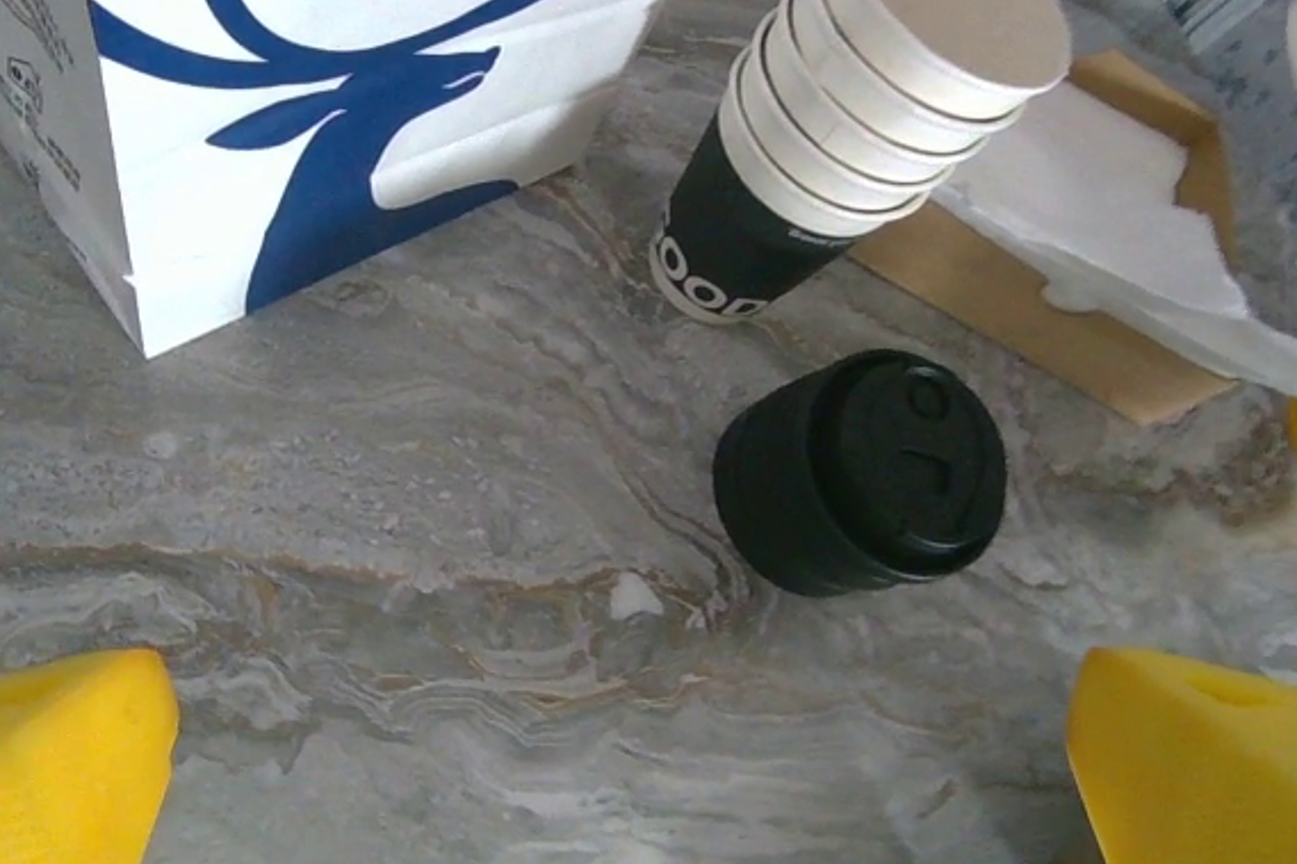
Question: Laying a cloth over one half of the frame, left or right, which half leaves the part of the cardboard box at pixel 931,256 covered?
Answer: right

Question: If this photo were printed on thin paper, held up to a light and viewed from the back, on which side would the cardboard box at pixel 931,256 be: left or right?
Answer: left

